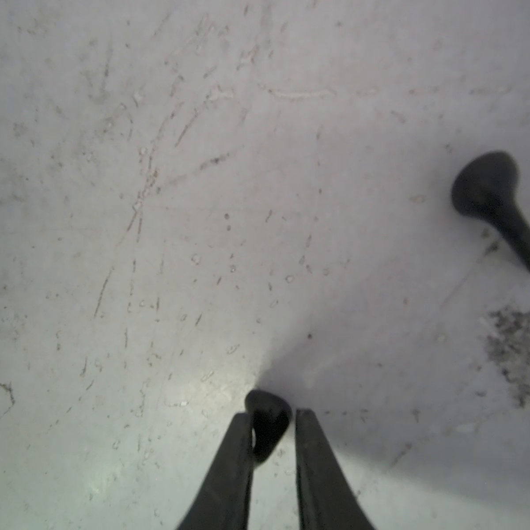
To line up with the black earbud @ (486, 181), the gripper should sidestep right.
best vertical move in the frame to get away from the black earbud @ (486, 181): down
